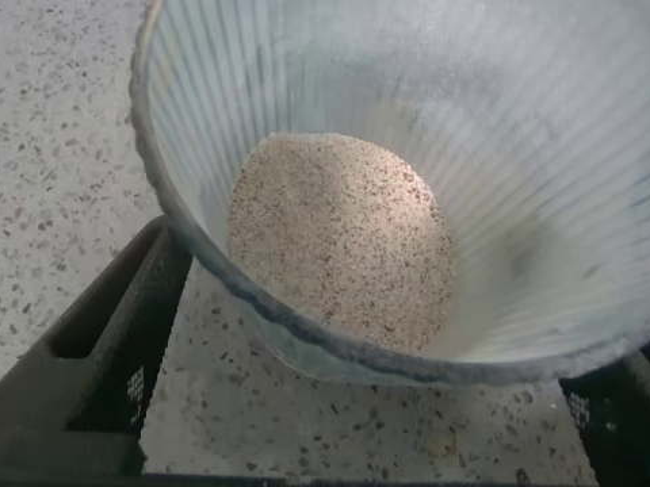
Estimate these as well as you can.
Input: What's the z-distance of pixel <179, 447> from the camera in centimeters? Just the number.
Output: 13.6
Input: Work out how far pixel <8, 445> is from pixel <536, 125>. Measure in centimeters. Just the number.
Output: 14.1
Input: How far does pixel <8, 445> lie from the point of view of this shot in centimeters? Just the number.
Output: 5.9
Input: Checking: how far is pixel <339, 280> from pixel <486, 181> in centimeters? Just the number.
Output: 6.2
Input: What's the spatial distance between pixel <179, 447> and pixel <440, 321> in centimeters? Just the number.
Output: 9.8
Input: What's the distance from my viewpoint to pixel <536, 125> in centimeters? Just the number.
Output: 12.8
